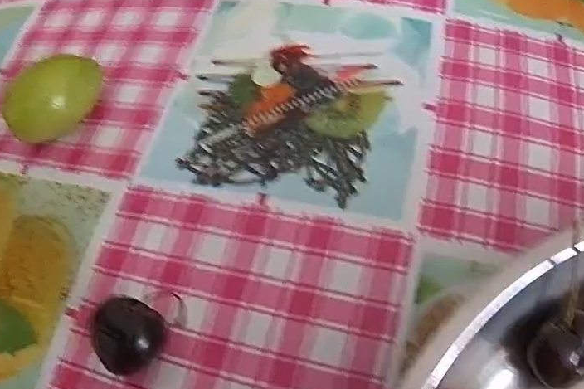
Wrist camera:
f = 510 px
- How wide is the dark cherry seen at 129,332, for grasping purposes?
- The real-world width of the dark cherry seen at 129,332 is close to 2.7 centimeters.
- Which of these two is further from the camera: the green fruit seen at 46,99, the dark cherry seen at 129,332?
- Of the green fruit seen at 46,99 and the dark cherry seen at 129,332, the more remote from the camera is the green fruit.
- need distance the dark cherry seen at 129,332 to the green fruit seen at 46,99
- The green fruit seen at 46,99 lies at a distance from the dark cherry seen at 129,332 of about 11.9 centimeters.
